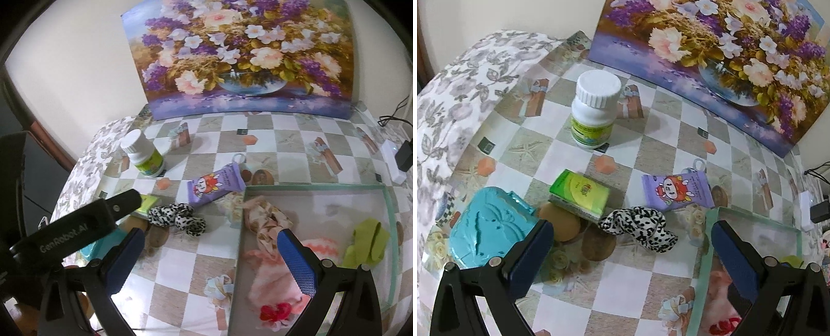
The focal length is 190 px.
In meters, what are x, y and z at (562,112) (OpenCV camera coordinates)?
(-0.099, -0.090, 0.285)

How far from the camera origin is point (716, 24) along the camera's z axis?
245mm

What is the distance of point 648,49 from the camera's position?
0.32m

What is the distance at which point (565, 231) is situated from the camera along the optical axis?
0.20 metres

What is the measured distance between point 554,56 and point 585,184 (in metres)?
0.29

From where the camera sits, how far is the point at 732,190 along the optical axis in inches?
11.69

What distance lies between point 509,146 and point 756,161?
0.48 meters

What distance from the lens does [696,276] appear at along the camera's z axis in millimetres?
217

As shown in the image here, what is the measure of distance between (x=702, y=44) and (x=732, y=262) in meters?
0.37

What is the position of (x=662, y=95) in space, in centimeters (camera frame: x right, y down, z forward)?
(8.0, -14.9, 36.3)

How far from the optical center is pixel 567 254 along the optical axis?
0.650 ft

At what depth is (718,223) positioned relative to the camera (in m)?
0.10

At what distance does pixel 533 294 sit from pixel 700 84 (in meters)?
0.46

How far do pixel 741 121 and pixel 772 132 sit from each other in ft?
0.35

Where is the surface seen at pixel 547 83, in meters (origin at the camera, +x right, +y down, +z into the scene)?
(-0.143, -0.156, 0.303)

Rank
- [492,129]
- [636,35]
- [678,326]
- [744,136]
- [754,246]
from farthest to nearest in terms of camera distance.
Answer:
[744,136] → [636,35] → [754,246] → [492,129] → [678,326]

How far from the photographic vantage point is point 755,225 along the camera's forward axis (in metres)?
0.27

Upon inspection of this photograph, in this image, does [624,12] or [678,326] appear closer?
[678,326]

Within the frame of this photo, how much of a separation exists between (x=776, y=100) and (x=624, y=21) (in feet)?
1.24

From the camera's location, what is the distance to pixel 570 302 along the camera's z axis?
0.17 metres

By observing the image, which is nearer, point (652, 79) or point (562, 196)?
point (562, 196)

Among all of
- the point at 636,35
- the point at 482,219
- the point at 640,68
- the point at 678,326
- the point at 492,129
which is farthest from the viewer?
the point at 640,68

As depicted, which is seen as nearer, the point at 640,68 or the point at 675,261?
the point at 675,261
